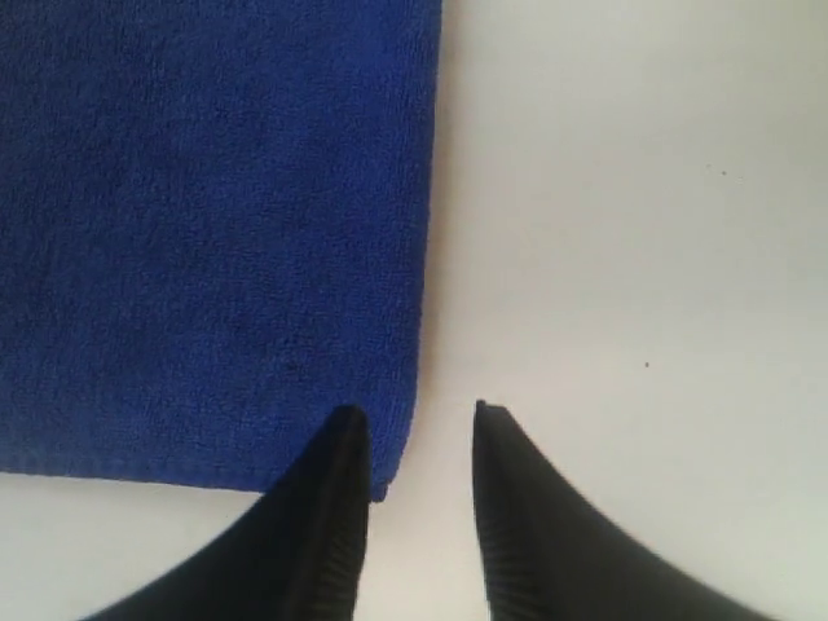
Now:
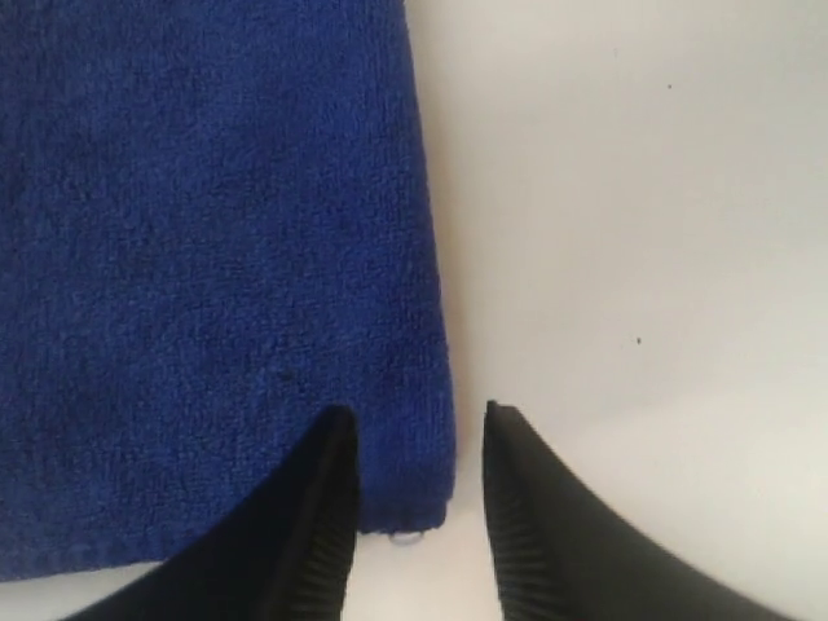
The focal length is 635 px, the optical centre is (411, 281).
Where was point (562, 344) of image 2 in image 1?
[585, 351]
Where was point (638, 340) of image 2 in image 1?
[646, 364]
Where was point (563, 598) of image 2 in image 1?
on the gripper
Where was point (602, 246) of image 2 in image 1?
[637, 284]
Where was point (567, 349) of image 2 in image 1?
[588, 356]
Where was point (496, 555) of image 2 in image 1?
on the gripper
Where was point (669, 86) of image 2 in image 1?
[724, 172]
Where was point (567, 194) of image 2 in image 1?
[620, 237]
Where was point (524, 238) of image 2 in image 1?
[578, 262]
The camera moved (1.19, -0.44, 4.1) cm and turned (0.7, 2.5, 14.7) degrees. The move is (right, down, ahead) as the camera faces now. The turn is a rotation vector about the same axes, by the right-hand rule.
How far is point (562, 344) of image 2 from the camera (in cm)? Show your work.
Same point in image 1: (585, 351)
Lens distortion: small
Corrected for the turn = (585, 351) rotated by (-0.7, -2.5, -14.7) degrees = (569, 315)
Parallax in y = 315 - 344 = -29 px
Pixels from centre = 315 - 281 = 34 px
Depth = (focal length * move down - pixels from centre * move ahead) / parallax = (635 * (-0.44) - 34 * 4.1) / (-29) = (-279.4 - 139.4) / (-29) = -418.8 / (-29) = 14.4 cm
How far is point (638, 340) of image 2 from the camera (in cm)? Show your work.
Same point in image 1: (646, 364)
Lens distortion: small
Corrected for the turn = (646, 364) rotated by (-0.7, -2.5, -14.7) degrees = (630, 312)
Parallax in y = 312 - 340 = -28 px
Pixels from centre = 312 - 281 = 31 px
Depth = (focal length * move down - pixels from centre * move ahead) / parallax = (635 * (-0.44) - 31 * 4.1) / (-28) = (-279.4 - 127.1) / (-28) = -406.5 / (-28) = 14.5 cm
